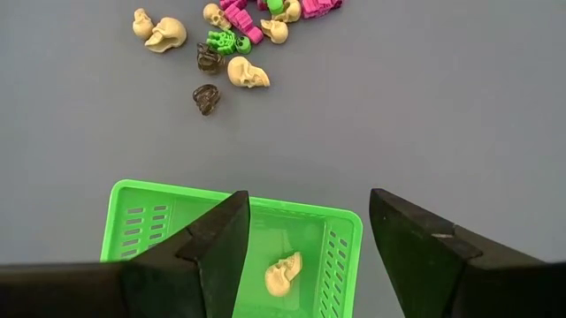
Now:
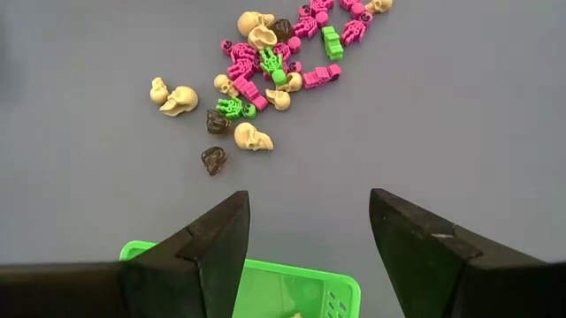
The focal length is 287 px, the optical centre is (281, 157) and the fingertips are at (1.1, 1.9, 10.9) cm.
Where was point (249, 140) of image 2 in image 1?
[244, 75]
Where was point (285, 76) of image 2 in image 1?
[281, 3]
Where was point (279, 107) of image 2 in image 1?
[276, 39]
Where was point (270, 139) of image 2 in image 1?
[266, 74]
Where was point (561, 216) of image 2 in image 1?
out of view
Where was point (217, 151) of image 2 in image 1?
[209, 90]
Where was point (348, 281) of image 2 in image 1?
[350, 216]
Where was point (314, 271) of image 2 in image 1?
[315, 207]
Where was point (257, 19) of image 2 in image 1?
out of view
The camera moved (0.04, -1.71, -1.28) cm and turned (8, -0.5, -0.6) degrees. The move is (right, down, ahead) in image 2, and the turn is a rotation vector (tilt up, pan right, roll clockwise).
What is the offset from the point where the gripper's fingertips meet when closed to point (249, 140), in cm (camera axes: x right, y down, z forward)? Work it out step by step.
In image 1: (244, 75)
Lens distortion: small
With the camera's turn undone = (244, 75) rotated by (-8, 0.5, 0.6) degrees = (248, 117)
Parallax in y = 117 - 140 = -23 px
Pixels from centre = 117 - 157 = -40 px
Depth = (focal length * move down - pixels from centre * move ahead) / parallax = (287 * (-1.71) - (-40) * (-1.28)) / (-23) = (-490.77 - 51.2) / (-23) = -541.97 / (-23) = 23.6 cm
Right of the camera = (x - centre x) * depth / focal length = (249 - 281) * 23.6 / 287 = -2.6 cm
Down from the camera = (y - centre y) * depth / focal length = (140 - 157) * 23.6 / 287 = -1.4 cm
From the fingertips = (right, down, depth) - fingertips = (-2.6, -1.4, 23.6) - (1.1, 1.9, 10.9) = (-3.7, -3.3, 12.7) cm
Between the fingers? no
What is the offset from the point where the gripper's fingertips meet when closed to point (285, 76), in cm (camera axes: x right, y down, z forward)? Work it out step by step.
In image 1: (281, 3)
Lens distortion: small
With the camera's turn undone = (281, 3) rotated by (-8, 0.5, 0.6) degrees = (285, 51)
Parallax in y = 51 - 76 = -25 px
Pixels from centre = 51 - 157 = -106 px
Depth = (focal length * move down - pixels from centre * move ahead) / parallax = (287 * (-1.71) - (-106) * (-1.28)) / (-25) = (-490.77 - 135.68) / (-25) = -626.45 / (-25) = 25.1 cm
Right of the camera = (x - centre x) * depth / focal length = (285 - 281) * 25.1 / 287 = 0.3 cm
Down from the camera = (y - centre y) * depth / focal length = (76 - 157) * 25.1 / 287 = -7.1 cm
From the fingertips = (right, down, depth) - fingertips = (0.3, -7.1, 25.1) - (1.1, 1.9, 10.9) = (-0.8, -9.0, 14.2) cm
Between the fingers? no
